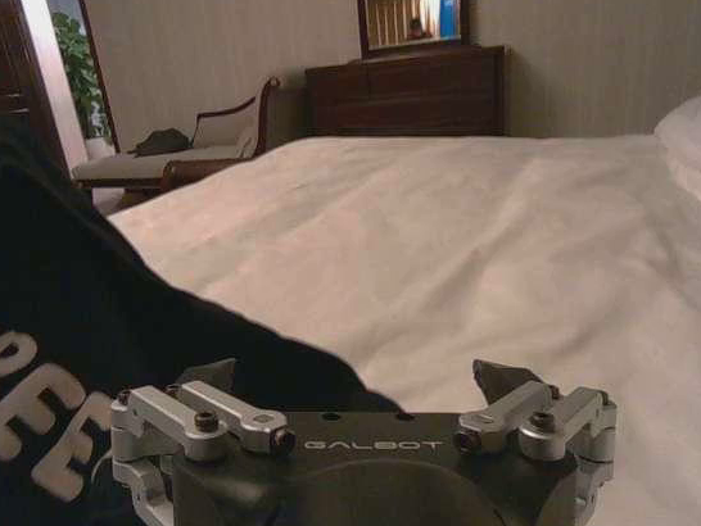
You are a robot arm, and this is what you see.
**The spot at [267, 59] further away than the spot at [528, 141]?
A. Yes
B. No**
A.

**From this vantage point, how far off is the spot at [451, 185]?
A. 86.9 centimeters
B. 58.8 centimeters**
A.

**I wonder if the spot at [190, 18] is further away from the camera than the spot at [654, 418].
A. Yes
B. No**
A.

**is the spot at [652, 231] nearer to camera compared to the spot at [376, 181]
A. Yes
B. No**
A.

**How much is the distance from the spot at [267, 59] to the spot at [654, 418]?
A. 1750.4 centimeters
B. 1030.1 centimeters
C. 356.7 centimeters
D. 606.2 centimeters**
C.

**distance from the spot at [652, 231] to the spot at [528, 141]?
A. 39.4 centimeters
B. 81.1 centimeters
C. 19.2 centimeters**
B.

